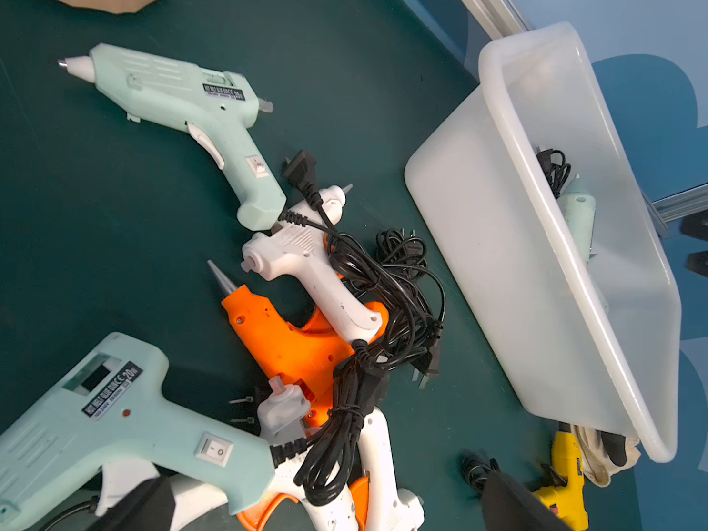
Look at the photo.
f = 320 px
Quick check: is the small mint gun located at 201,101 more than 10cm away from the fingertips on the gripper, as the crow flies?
yes
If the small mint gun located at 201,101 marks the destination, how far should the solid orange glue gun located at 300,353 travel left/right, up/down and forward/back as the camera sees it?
left by 6cm, up by 15cm, back by 1cm
